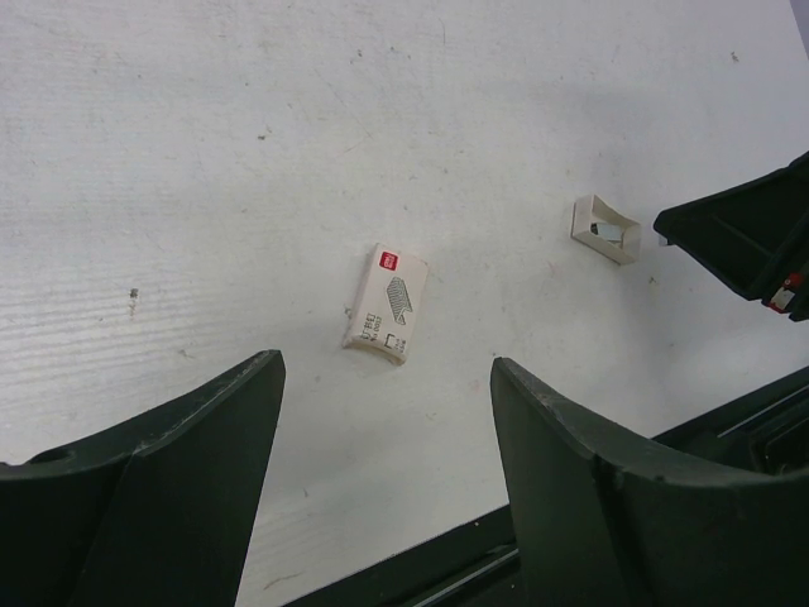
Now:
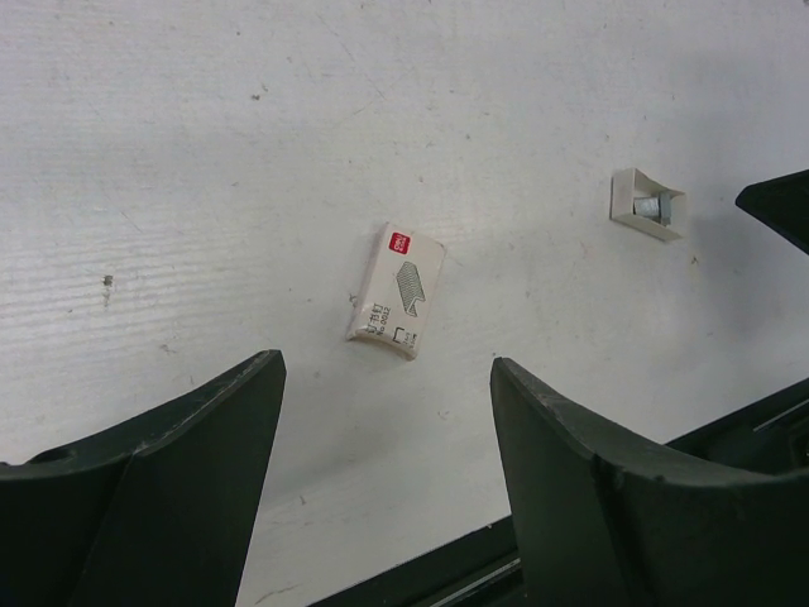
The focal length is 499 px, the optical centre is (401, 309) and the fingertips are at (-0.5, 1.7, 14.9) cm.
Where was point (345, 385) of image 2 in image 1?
[342, 388]
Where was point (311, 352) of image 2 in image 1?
[312, 358]
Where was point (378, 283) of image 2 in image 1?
[370, 296]
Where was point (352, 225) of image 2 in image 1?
[346, 246]
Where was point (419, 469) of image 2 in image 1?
[410, 466]
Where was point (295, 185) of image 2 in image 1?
[296, 212]
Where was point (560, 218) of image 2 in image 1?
[529, 241]
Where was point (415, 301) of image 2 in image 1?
[403, 311]
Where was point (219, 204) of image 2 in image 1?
[230, 228]
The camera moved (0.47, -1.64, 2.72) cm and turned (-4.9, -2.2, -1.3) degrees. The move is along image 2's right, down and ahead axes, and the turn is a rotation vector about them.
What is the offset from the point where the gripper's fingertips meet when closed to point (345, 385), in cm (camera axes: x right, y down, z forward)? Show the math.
In image 1: (342, 388)
Lens distortion: small
With the camera's turn undone = (342, 388) rotated by (4.9, 2.2, 1.3) degrees = (361, 343)
Shift in y = 343 - 385 = -42 px
Pixels from centre = 343 - 309 = 34 px
Depth = (focal length * move down - pixels from centre * move ahead) / shift = (499 * (-1.64) - 34 * 2.72) / (-42) = (-818.36 - 92.48) / (-42) = -910.84 / (-42) = 21.7 cm
Right of the camera = (x - centre x) * depth / focal length = (345 - 401) * 21.7 / 499 = -2.4 cm
Down from the camera = (y - centre y) * depth / focal length = (385 - 309) * 21.7 / 499 = 3.3 cm
From the fingertips = (right, down, depth) - fingertips = (-2.4, 3.3, 21.7) - (-0.5, 1.7, 14.9) = (-1.9, 1.6, 6.8) cm
If I closed now, would that point be between the fingertips? no
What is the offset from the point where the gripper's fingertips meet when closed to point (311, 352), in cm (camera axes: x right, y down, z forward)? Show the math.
In image 1: (312, 358)
Lens distortion: small
With the camera's turn undone = (312, 358) rotated by (4.9, 2.2, 1.3) degrees = (331, 313)
Shift in y = 313 - 352 = -39 px
Pixels from centre = 313 - 309 = 4 px
Depth = (focal length * move down - pixels from centre * move ahead) / shift = (499 * (-1.64) - 4 * 2.72) / (-39) = (-818.36 - 10.88) / (-39) = -829.24 / (-39) = 21.3 cm
Right of the camera = (x - centre x) * depth / focal length = (311 - 401) * 21.3 / 499 = -3.8 cm
Down from the camera = (y - centre y) * depth / focal length = (352 - 309) * 21.3 / 499 = 1.8 cm
From the fingertips = (right, down, depth) - fingertips = (-3.8, 1.8, 21.3) - (-0.5, 1.7, 14.9) = (-3.3, 0.1, 6.4) cm
If I closed now, would that point be between the fingertips? no
